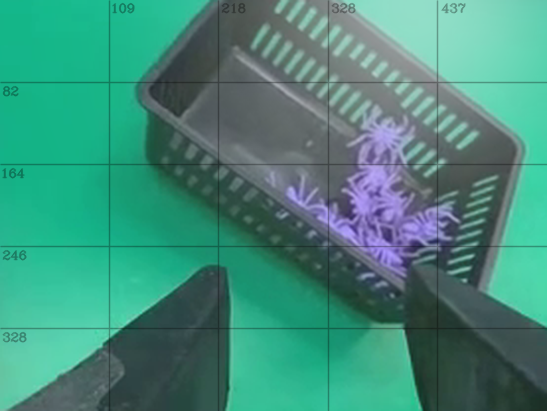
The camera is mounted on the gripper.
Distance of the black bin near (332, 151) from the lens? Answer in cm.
31.4 cm.
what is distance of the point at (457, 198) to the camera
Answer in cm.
30.9 cm.
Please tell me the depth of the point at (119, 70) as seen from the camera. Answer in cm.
27.9 cm.
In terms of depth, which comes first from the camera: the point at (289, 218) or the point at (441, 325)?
The point at (441, 325).
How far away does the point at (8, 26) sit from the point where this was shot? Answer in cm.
26.2 cm.
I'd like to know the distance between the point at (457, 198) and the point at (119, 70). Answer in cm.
16.8 cm.
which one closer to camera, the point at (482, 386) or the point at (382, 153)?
The point at (482, 386).
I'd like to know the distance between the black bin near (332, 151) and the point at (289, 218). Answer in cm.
8.1 cm.
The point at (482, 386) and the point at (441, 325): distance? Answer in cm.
1.3 cm.
